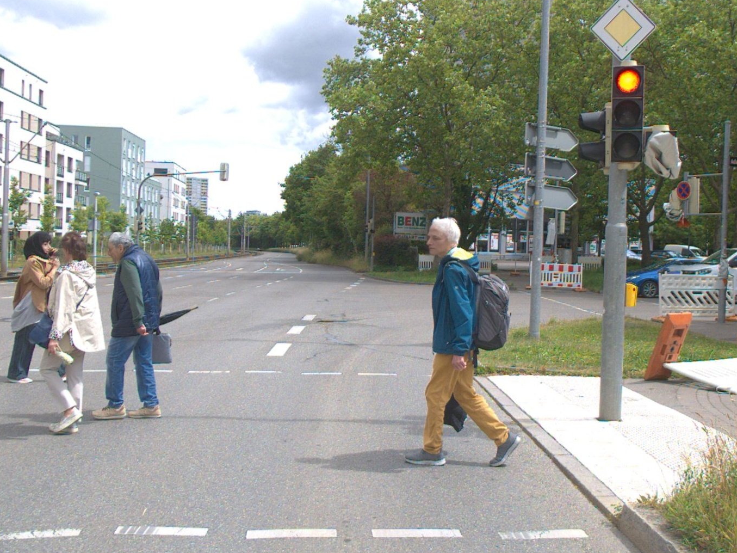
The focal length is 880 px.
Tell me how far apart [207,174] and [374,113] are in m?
13.8

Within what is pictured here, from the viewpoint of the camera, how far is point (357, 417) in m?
8.27

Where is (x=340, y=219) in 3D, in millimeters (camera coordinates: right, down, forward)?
(-2082, -4050, 65310)

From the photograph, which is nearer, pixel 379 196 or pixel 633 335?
pixel 633 335

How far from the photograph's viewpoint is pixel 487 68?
162 feet

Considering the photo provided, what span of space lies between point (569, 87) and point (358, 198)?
21.9 metres

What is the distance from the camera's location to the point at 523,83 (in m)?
41.8

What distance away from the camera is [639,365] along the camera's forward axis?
1138 centimetres

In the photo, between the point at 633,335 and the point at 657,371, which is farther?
the point at 633,335

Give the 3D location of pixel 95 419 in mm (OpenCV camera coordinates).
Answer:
(-2235, 1112, 7228)

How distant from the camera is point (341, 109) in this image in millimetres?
40895

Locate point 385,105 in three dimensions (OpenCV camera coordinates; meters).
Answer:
(0.84, -7.79, 41.74)

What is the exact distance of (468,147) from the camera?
40235mm

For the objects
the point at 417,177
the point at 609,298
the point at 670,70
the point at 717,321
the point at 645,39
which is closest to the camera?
the point at 645,39

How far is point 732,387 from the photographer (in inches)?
395

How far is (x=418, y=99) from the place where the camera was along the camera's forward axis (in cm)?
4281

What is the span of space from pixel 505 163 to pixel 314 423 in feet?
127

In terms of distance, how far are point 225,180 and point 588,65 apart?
23.8 metres

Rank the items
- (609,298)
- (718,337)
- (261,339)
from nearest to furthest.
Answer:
(261,339) → (718,337) → (609,298)

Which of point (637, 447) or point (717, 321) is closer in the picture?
point (637, 447)

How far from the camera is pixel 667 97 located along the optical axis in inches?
1331

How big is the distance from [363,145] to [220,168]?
13.1 meters

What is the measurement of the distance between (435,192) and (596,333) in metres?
39.2
